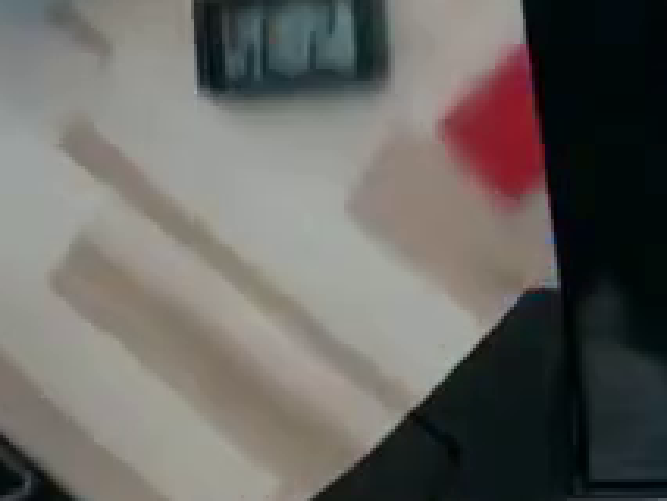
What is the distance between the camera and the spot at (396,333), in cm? 34.9 centimetres.
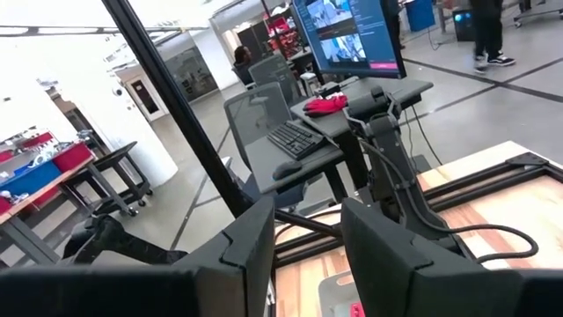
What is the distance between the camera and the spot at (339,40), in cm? 116.2 centimetres.
